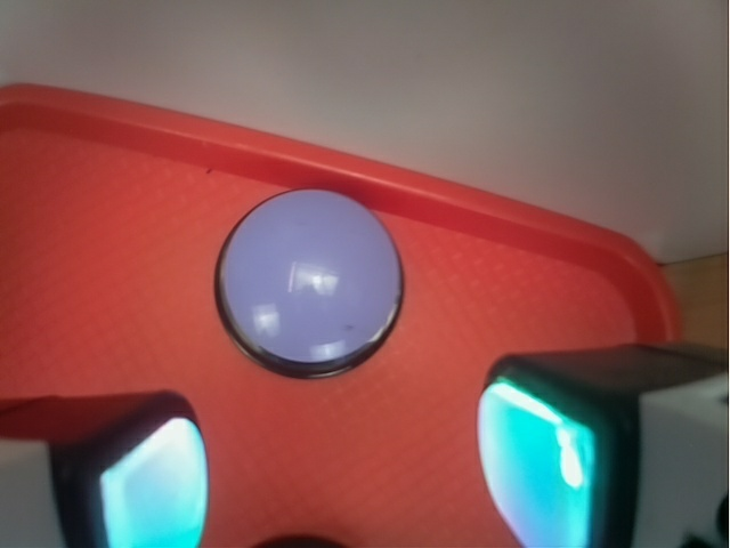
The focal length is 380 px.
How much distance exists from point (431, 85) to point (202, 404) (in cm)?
16.6

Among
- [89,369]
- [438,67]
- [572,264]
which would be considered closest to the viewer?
[438,67]

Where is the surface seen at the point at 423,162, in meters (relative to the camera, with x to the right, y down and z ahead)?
(0.037, -0.056, 0.179)

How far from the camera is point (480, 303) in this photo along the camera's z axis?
19.1cm

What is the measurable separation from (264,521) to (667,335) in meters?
0.225

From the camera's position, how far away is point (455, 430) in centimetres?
18.1

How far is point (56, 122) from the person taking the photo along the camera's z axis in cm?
17.8

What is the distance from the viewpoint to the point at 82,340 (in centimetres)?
16.9

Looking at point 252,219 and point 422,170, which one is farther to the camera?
point 422,170

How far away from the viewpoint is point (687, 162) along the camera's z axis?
0.458 feet

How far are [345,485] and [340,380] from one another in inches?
1.90

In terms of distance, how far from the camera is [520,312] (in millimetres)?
193

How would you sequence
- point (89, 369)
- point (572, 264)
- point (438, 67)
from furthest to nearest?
point (572, 264) → point (89, 369) → point (438, 67)

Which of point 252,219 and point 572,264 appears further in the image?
point 572,264

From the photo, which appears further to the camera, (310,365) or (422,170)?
(422,170)

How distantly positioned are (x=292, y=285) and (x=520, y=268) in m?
0.124

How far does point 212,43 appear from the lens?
140mm

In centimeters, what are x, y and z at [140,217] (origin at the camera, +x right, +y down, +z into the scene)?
(-10.1, -3.0, 18.1)

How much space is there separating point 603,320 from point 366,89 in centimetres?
17.2

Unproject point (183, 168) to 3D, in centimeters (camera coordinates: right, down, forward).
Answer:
(-8.3, -5.6, 18.7)

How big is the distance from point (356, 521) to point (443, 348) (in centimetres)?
9.0

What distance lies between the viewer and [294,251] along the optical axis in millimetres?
148

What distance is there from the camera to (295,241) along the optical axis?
149mm
